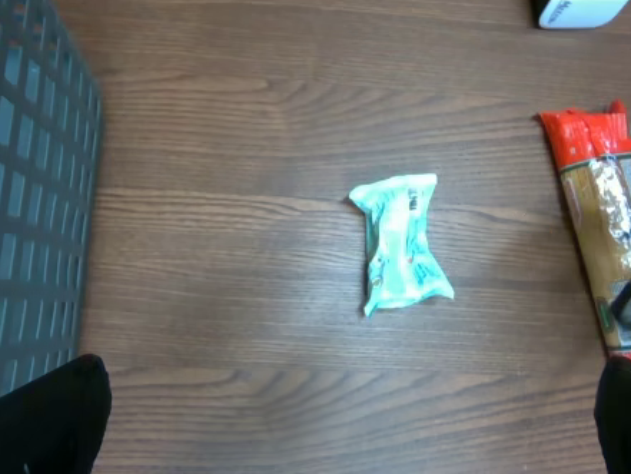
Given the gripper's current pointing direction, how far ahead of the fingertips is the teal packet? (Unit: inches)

11.2 inches

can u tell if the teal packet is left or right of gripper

Right

